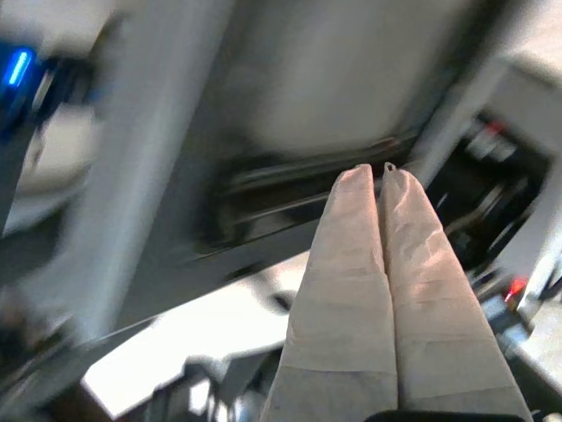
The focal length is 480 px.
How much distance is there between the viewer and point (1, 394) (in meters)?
0.256

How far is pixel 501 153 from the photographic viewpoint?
2.933ft

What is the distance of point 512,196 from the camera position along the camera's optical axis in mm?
897

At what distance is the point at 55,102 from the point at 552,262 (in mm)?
870

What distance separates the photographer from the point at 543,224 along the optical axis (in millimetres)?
858

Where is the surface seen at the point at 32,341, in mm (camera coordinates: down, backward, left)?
(71, -274, 134)

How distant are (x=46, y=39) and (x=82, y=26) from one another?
1.45 inches

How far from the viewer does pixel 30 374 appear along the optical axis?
10.35 inches

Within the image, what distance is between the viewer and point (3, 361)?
0.874 ft

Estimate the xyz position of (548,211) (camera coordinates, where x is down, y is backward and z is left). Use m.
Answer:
(0.001, -0.848, -0.503)

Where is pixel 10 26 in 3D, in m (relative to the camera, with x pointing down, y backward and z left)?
(-0.176, -0.482, 0.256)

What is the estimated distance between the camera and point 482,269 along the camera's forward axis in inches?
36.84

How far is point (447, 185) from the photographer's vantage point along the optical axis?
3.206ft

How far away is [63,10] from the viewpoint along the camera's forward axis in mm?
499
